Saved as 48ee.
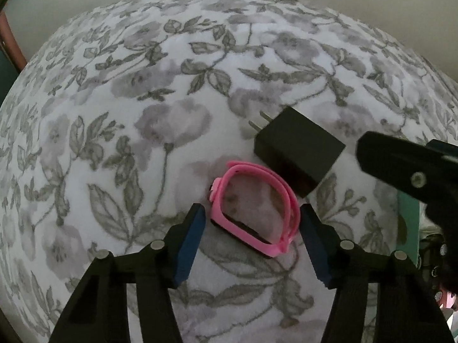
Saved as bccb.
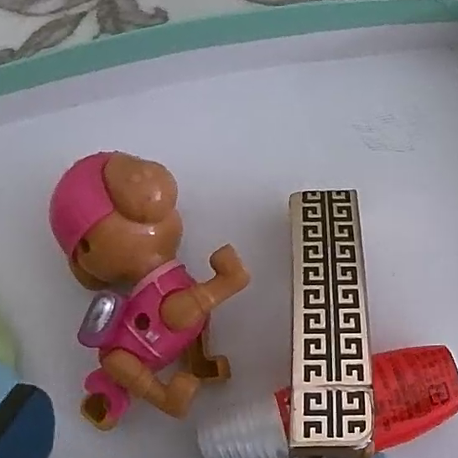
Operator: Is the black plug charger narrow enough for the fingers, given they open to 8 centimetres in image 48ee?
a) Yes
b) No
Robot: a
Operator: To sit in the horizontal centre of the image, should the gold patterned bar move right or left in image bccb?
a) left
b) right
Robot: a
